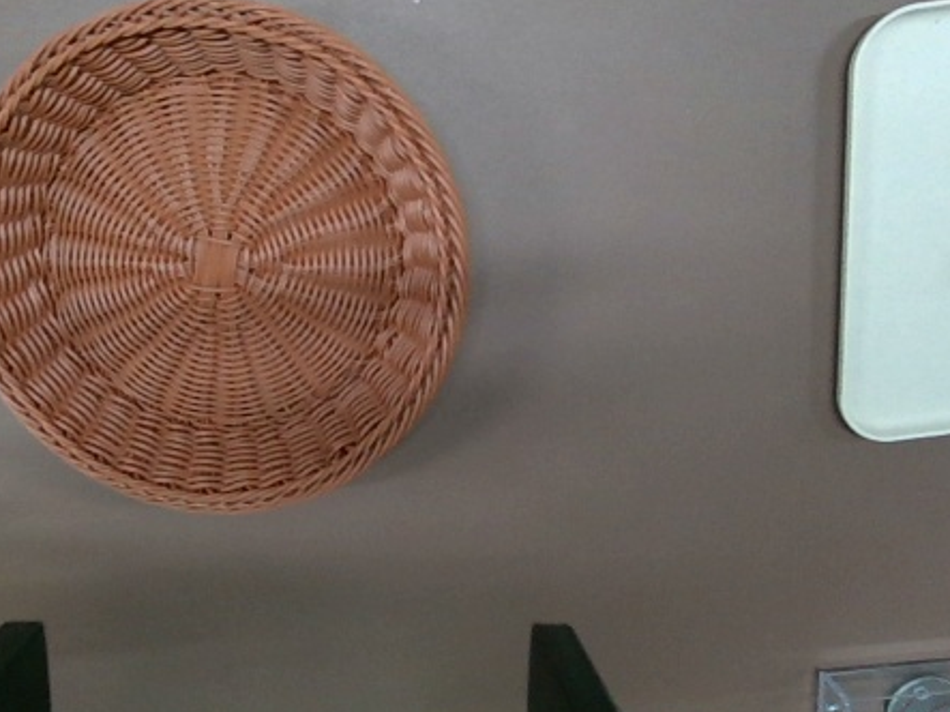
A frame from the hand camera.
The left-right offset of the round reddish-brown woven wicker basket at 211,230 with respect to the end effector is 7.4 centimetres to the left.
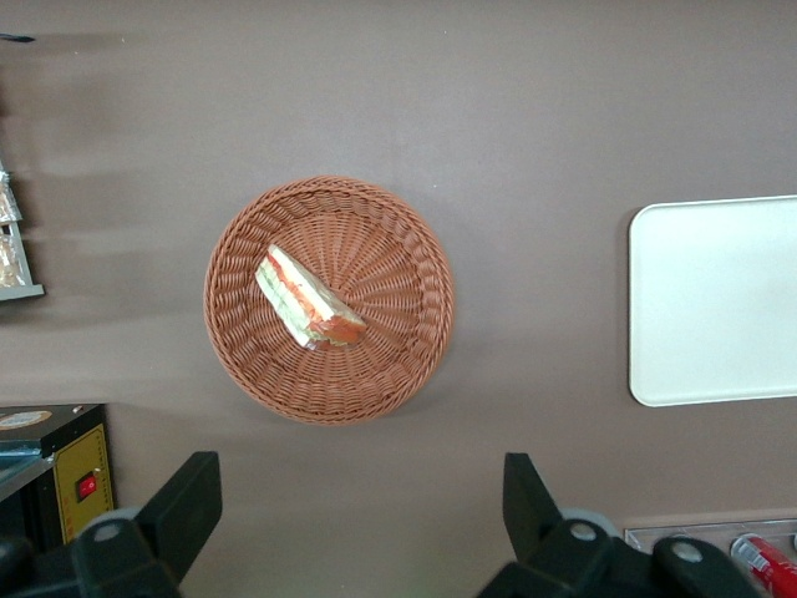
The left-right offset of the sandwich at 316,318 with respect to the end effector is 7.3 centimetres to the left.
